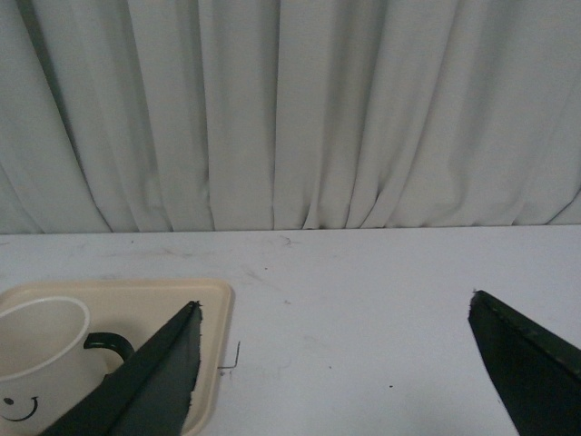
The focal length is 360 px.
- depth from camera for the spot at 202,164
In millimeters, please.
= 534
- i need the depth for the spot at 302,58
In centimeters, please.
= 44.0
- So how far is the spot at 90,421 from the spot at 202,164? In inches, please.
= 19.6
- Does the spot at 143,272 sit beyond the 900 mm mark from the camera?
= No.
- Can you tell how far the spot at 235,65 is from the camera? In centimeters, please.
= 45.1
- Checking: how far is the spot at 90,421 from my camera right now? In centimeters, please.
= 6.1
